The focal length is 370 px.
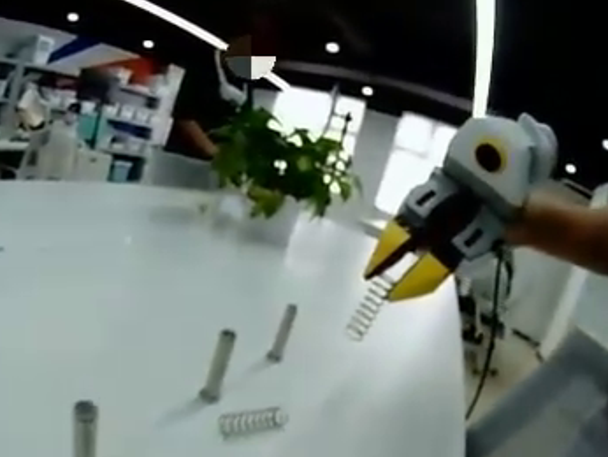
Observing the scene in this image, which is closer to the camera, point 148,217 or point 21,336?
point 21,336

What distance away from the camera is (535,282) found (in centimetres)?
409.8

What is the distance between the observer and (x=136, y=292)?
0.399m

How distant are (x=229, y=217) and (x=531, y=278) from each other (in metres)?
4.493

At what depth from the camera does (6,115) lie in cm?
351.2

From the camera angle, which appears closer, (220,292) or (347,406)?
(347,406)

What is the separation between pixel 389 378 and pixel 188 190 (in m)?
1.263

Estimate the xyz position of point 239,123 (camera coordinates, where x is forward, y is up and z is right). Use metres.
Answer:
(0.929, 0.274, -0.154)

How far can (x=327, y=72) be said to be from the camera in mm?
5020

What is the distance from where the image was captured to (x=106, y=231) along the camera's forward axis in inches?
24.37

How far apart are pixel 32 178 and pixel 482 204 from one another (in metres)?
2.885

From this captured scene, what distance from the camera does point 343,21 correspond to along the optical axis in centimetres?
384.1

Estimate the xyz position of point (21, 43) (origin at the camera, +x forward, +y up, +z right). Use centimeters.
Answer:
(344.0, 274.7, -340.8)

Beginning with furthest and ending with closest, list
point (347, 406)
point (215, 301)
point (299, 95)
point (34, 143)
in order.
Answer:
point (299, 95), point (34, 143), point (215, 301), point (347, 406)

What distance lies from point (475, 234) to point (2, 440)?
356mm

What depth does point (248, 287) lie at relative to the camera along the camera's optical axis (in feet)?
1.817

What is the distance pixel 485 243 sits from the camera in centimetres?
26.6

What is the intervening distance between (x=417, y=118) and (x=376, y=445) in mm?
5373

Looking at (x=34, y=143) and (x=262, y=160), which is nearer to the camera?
(x=262, y=160)

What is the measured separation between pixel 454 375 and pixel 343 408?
0.839 feet

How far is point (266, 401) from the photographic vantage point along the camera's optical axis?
0.920 feet

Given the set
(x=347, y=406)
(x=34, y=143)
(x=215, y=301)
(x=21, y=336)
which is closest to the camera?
(x=21, y=336)

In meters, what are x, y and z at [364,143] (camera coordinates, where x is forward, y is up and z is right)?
(5.355, 1.265, 0.913)
